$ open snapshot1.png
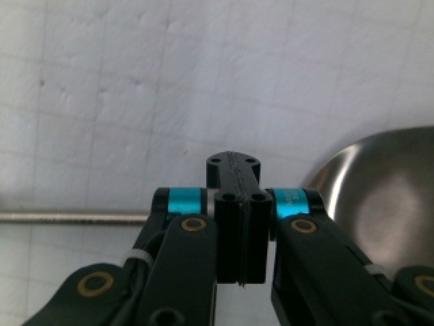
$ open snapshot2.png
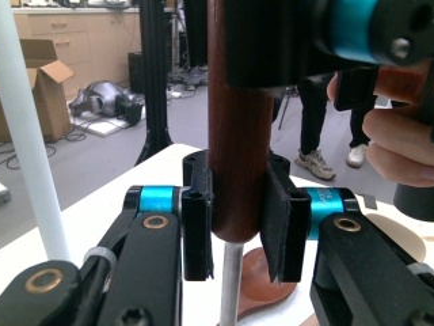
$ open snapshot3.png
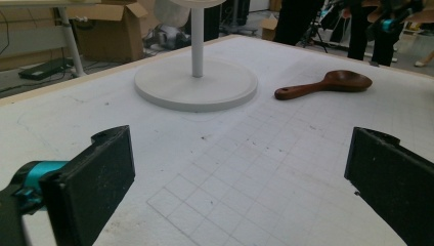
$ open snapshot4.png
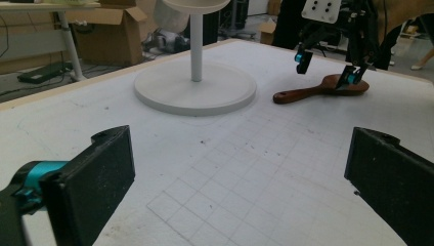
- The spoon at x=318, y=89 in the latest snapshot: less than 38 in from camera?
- yes
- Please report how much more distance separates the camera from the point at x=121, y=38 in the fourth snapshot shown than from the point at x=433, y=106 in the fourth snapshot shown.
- approximately 64.3 in
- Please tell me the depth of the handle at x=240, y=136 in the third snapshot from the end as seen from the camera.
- approximately 3.2 in
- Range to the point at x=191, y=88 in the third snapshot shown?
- approximately 13.5 in
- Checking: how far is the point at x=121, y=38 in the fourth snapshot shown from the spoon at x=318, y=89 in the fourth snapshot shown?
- approximately 81.3 in
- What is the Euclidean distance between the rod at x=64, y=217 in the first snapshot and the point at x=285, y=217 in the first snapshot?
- approximately 3.9 in
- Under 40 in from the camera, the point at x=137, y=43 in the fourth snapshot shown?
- no
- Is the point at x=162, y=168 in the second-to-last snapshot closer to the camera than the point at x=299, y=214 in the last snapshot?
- no
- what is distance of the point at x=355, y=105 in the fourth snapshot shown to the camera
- approximately 14.7 in
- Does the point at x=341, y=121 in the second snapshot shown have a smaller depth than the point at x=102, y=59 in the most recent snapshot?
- no
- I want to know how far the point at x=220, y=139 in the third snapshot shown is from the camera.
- approximately 10.3 in
